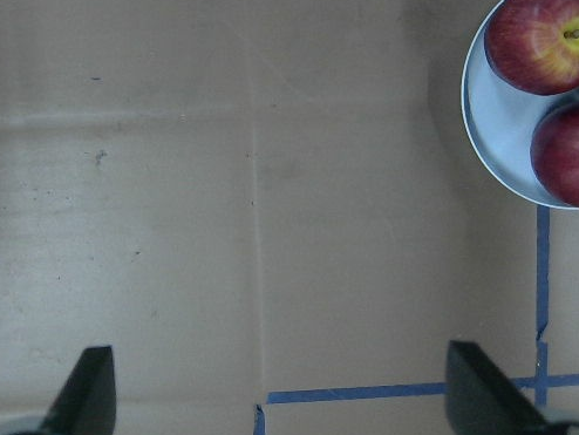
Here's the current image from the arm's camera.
Which way, and how far, should the hand shift sideways to be centered on the apple at <547, 32>? -> right: 19.0 centimetres
Give the vertical distance between the gripper's pointing direction and the apple at <547, 32> in the hand-mounted camera view. -> up: 12.4 centimetres
Depth reading at the apple at <547, 32>? -> around 35.2 centimetres
